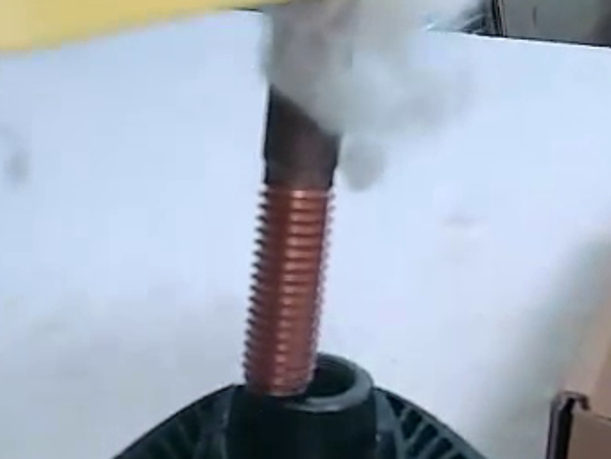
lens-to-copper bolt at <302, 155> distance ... 10.3 cm.
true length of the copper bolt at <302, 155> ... 4.0 cm.
